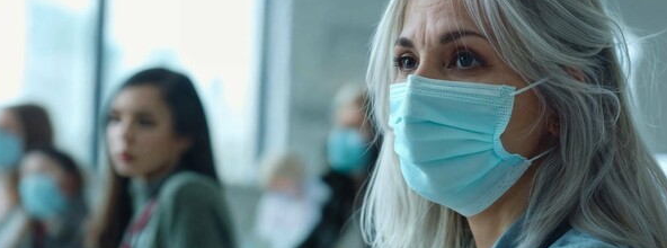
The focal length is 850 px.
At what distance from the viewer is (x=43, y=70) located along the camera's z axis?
4.30 m

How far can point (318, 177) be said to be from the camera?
3940 mm

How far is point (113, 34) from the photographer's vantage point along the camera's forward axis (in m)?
4.34

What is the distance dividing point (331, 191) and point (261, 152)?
1.61 meters

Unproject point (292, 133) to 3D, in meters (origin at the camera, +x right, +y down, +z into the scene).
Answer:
(-0.24, 0.06, 5.02)

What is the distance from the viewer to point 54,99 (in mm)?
4267

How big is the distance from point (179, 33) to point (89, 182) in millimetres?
1422

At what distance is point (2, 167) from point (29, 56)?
3.93 feet

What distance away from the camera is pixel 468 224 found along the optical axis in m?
1.43

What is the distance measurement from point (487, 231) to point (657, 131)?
411 millimetres

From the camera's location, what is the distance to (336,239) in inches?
125

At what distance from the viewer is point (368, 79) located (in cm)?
144

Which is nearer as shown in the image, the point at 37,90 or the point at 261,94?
the point at 37,90

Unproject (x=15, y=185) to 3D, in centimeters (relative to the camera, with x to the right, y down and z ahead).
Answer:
(-111, 21, 294)

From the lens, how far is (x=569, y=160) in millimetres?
1119

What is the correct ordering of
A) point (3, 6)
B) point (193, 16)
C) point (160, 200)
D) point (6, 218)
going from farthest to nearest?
1. point (193, 16)
2. point (3, 6)
3. point (6, 218)
4. point (160, 200)

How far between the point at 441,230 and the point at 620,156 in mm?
379

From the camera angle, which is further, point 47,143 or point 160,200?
point 47,143

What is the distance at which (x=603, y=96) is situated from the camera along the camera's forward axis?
3.75 feet

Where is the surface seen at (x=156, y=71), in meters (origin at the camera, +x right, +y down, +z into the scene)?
(-0.44, -0.13, 2.08)

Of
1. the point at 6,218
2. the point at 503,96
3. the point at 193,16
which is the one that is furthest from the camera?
the point at 193,16

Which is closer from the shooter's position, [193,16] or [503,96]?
[503,96]

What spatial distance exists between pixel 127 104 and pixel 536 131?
1170 mm
